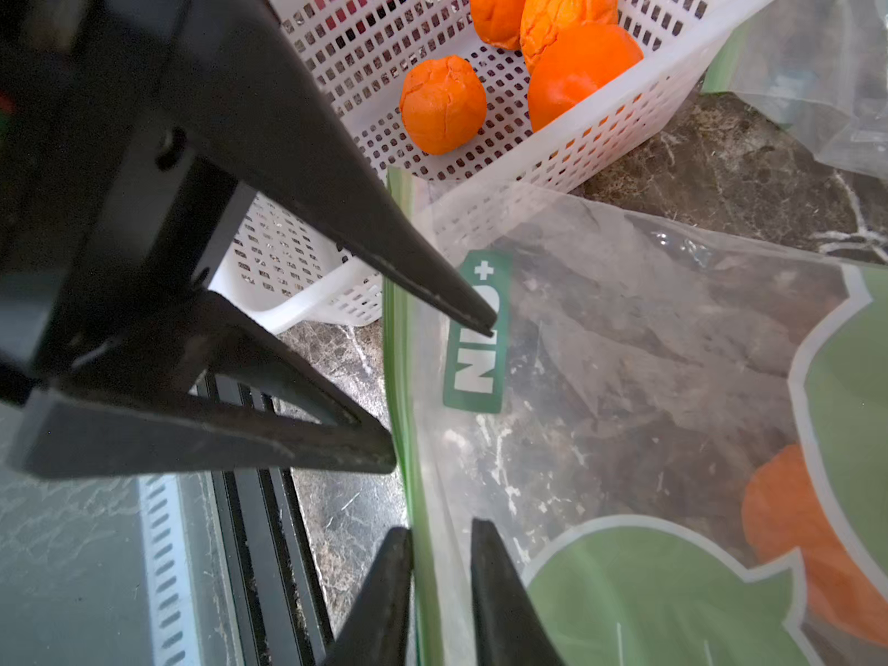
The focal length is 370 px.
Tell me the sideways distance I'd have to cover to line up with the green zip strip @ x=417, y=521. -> 0.6 cm to the left
